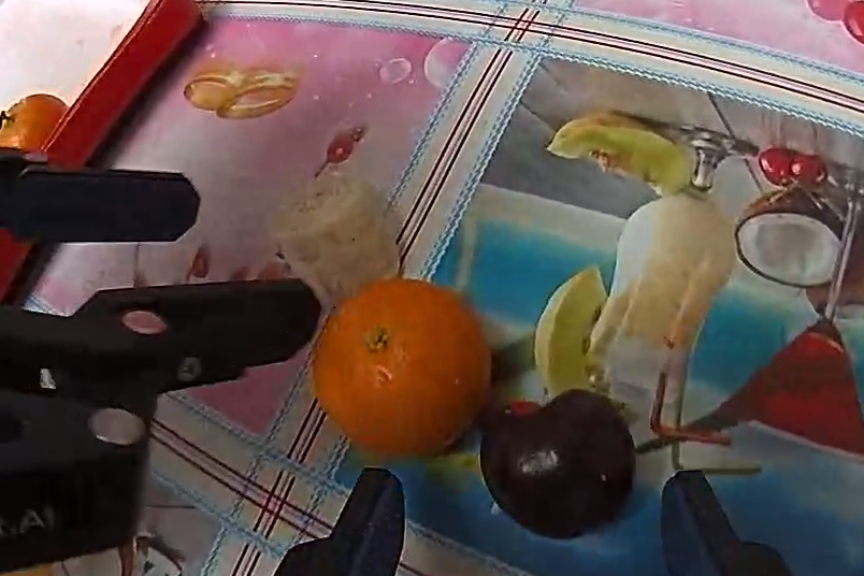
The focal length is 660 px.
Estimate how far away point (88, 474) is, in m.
0.07
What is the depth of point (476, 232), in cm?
16.0
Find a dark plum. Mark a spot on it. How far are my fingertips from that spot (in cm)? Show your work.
Where the fingertips would meet: at (535, 497), depth ≈ 12.9 cm
Dark plum: at (558, 461), depth ≈ 11.5 cm
Ahead = object depth − fingertip depth = 11.5 − 12.9 = -1.4 cm
Right of the fingertips ≈ 0.4 cm
Down from the fingertips ≈ -1.1 cm
Distance = √(ahead² + right² + down²) = √((-1.4)² + 0.4² + (-1.1)²) = 1.8 cm
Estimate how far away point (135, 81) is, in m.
0.19
